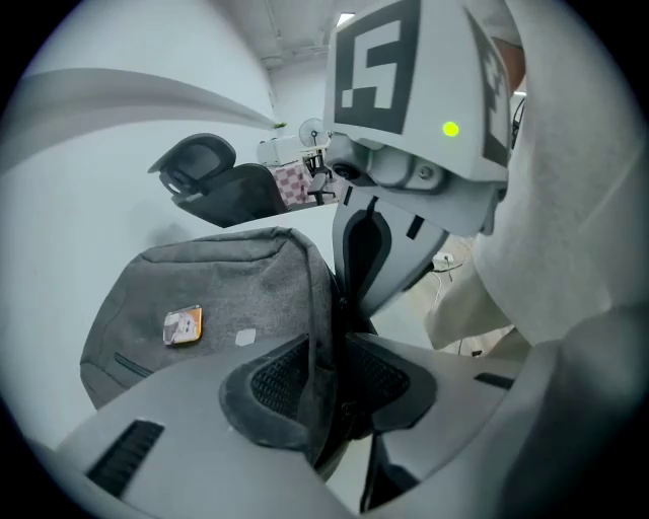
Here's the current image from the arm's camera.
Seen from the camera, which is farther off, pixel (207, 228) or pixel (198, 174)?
pixel (207, 228)
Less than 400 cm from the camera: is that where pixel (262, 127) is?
yes
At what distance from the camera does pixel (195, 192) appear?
roughly 38.7 cm
